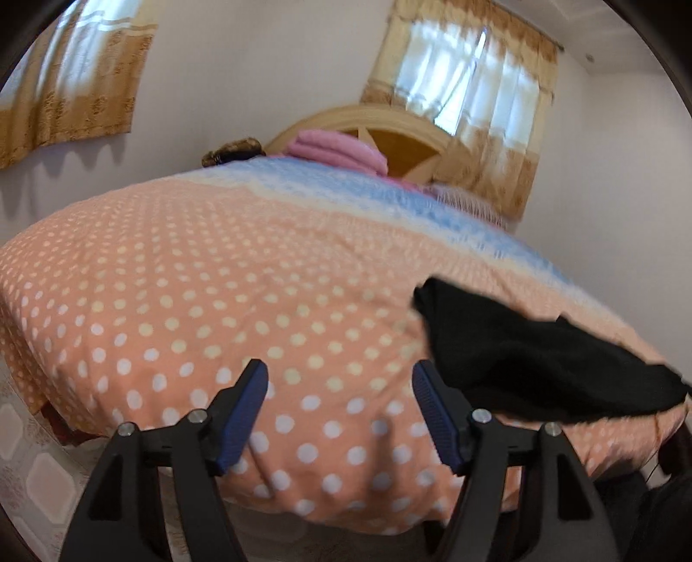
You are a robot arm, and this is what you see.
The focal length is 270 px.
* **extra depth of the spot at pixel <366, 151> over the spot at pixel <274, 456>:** 126.8cm.
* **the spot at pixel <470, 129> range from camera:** 148.3cm.
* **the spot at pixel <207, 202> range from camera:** 32.8cm.
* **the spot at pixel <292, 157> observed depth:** 135.9cm.
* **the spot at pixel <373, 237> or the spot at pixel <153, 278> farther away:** The spot at pixel <373, 237>.
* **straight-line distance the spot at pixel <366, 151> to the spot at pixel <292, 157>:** 43.3cm.
